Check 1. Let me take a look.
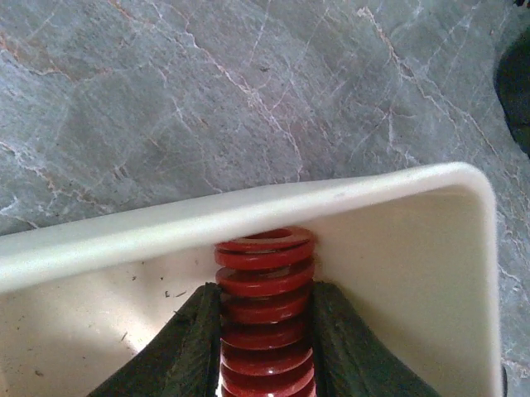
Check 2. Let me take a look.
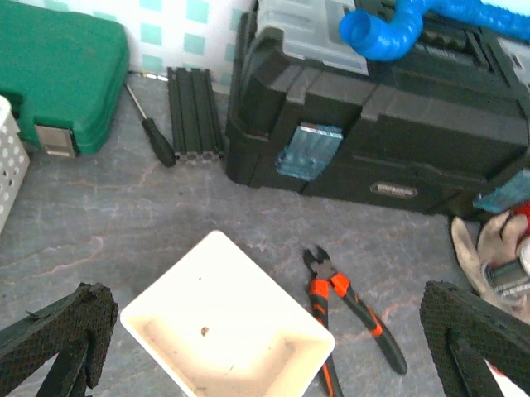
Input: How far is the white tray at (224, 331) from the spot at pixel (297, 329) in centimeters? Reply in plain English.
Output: distance from the white tray at (224, 331) to the spot at pixel (297, 329) is roughly 7.5cm
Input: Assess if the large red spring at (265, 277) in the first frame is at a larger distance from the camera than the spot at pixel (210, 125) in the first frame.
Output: no
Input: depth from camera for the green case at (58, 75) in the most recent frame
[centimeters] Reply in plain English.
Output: The camera is separated from the green case at (58, 75) in the most recent frame by 36.5cm.
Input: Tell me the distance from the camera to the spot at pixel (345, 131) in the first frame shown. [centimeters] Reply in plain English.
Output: The range from the camera to the spot at pixel (345, 131) in the first frame shown is 12.4cm.
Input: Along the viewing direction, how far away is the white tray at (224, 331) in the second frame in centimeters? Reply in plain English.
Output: The scene depth at the white tray at (224, 331) in the second frame is 32.2cm.
